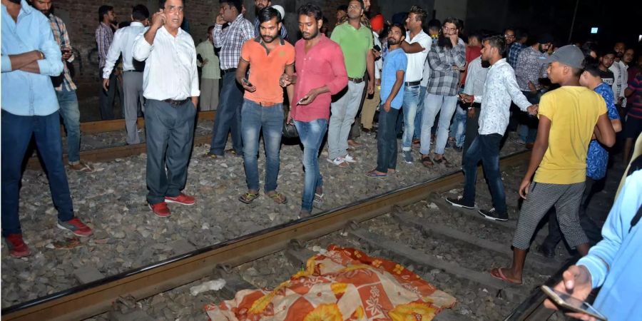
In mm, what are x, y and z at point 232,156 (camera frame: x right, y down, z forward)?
(-1409, -63, 8180)

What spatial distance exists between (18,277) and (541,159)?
4.67 metres

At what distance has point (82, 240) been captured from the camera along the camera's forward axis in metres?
5.09

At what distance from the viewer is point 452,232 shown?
601cm

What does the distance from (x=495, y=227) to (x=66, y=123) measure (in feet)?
18.5

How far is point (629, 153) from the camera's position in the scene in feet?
35.6

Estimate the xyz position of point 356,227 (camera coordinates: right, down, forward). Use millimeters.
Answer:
(403, 762, 5840)

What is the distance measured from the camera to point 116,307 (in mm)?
3928

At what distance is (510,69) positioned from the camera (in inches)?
234

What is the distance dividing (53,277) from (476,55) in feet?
25.2

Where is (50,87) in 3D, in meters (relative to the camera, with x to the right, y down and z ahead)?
(-2.46, -0.67, 4.66)

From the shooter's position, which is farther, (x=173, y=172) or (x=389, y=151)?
(x=389, y=151)

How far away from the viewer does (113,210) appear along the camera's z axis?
19.2 feet

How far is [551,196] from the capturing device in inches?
183

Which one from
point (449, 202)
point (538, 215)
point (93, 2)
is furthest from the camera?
point (93, 2)

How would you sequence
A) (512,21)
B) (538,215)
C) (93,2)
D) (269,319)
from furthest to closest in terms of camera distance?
(512,21) → (93,2) → (538,215) → (269,319)

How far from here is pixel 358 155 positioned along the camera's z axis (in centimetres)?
898

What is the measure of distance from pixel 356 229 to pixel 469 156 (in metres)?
1.85

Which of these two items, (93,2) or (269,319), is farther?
(93,2)

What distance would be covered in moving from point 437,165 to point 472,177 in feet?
7.28

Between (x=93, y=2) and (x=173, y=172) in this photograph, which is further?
(x=93, y=2)

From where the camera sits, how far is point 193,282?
14.8ft

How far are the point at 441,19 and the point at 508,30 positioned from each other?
11643 mm
